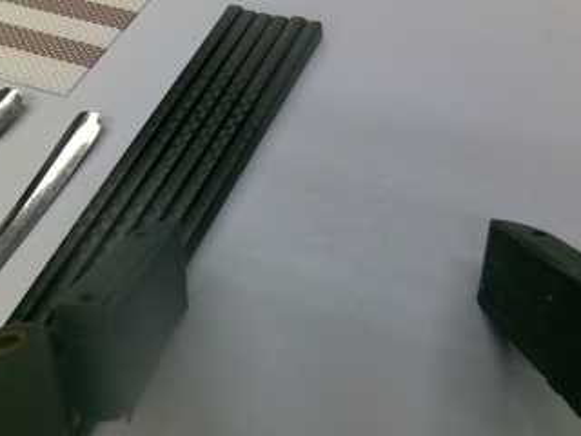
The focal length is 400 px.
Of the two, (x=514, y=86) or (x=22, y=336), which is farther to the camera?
(x=514, y=86)

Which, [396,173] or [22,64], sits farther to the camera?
[22,64]

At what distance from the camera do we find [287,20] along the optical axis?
0.484ft

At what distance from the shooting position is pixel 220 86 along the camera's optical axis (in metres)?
0.132

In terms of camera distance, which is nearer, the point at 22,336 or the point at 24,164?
the point at 22,336

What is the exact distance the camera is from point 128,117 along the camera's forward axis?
0.134 m

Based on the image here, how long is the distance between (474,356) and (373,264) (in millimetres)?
33

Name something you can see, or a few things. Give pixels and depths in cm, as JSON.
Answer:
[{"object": "black chopsticks", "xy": [186, 155], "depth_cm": 12.0}]

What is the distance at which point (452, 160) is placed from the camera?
0.123 metres

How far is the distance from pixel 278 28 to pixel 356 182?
0.228ft

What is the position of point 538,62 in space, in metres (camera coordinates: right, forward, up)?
(0.092, 0.143, 0.057)

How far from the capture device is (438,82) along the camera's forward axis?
0.139 metres

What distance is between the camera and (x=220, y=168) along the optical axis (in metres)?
0.118

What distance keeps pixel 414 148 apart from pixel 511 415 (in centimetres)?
7.7

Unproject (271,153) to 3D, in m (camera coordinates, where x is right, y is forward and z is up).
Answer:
(-0.006, 0.125, 0.020)

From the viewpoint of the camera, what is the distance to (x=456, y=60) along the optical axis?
0.144m

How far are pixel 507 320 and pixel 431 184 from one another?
50mm

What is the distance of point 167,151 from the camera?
0.120 metres
